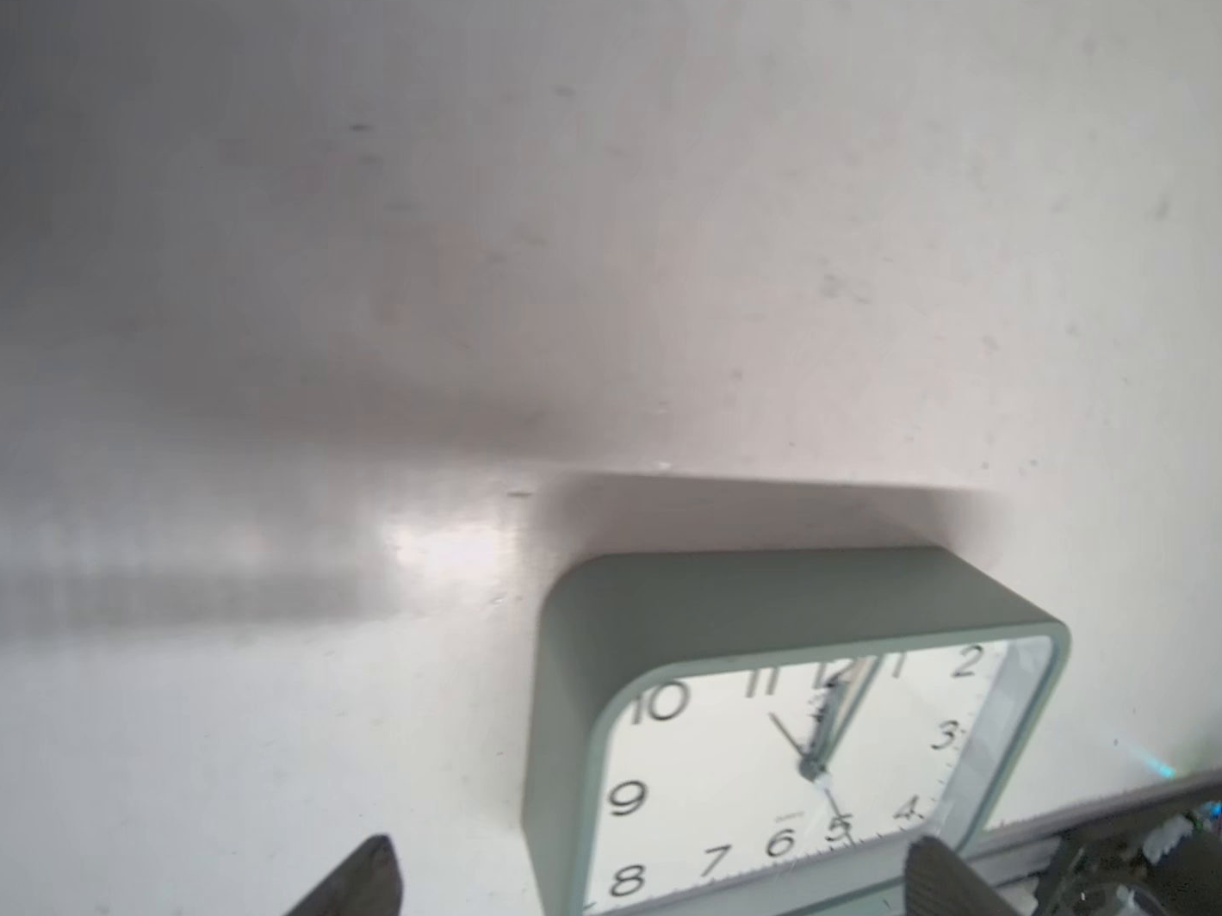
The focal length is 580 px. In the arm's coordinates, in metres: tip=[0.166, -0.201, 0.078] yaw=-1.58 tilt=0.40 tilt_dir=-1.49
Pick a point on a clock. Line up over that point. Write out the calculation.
Clock: at (785, 710)
Going straight down, the gripper lands at: (508, 621)
Gap right in the picture ≈ 0.070 m
Gap up in the picture ≈ -0.031 m
Picture right, in the arm's axes = (cos(yaw), sin(yaw)) = (cos(-1.58), sin(-1.58)) = (-0.009, -1.000)
Picture up, in the arm's axes = (-sin(yaw), cos(yaw)) = (1.000, -0.009)
Move = gap right · picture right + gap up · picture up = 0.070 · (-0.009, -1.000) + (-0.031) · (1.000, -0.009) = (-0.032, -0.070) m
Goal = tip + move = (0.166, -0.201) + (-0.032, -0.070) = (0.134, -0.271) m
Distance to move = √((-0.032)² + (-0.070)²) = 0.077 m
Lined up already (within 0.02 m)? 0.077 ≥ 0.02, so no
